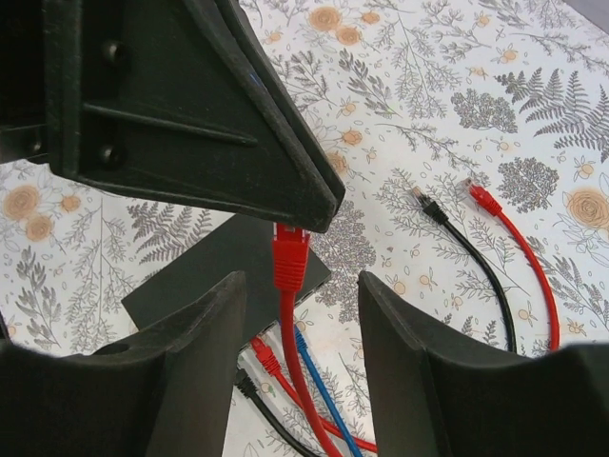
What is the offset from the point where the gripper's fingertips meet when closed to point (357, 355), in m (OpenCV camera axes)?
(0.047, 0.087, 0.172)

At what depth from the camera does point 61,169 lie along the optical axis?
0.108 metres

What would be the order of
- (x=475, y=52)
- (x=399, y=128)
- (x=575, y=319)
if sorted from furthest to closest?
(x=475, y=52) > (x=399, y=128) > (x=575, y=319)

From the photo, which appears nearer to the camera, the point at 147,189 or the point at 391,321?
the point at 391,321

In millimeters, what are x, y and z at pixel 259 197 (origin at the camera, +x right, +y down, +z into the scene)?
(-15, -11, 122)

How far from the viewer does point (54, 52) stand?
94 mm

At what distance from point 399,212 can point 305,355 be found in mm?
160

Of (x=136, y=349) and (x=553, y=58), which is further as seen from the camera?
(x=553, y=58)

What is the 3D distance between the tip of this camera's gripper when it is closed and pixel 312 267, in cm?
17.7

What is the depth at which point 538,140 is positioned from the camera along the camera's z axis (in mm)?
381

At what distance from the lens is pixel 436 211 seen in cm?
34.7

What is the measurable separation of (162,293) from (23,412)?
30.4cm

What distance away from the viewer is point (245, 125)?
0.369 feet

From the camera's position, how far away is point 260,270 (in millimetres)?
327

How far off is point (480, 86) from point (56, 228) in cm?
47.6

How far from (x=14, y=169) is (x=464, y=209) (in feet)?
1.577

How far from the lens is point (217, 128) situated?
0.113m

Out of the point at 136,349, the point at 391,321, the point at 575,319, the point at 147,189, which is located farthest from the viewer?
the point at 575,319

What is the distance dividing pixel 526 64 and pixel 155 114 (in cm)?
45.0

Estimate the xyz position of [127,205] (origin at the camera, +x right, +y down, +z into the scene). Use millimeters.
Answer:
(-183, -28, 385)

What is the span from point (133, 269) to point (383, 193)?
0.255 metres

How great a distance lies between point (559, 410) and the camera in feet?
0.122

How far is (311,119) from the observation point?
0.407m

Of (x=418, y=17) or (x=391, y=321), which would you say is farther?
(x=418, y=17)

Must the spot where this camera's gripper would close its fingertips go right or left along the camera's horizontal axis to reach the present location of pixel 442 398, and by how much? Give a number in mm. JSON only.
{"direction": "right", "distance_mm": 23}

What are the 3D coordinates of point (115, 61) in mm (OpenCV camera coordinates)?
(-53, -48, 104)

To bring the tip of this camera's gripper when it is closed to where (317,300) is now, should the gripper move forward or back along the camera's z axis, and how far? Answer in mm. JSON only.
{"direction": "forward", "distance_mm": 191}
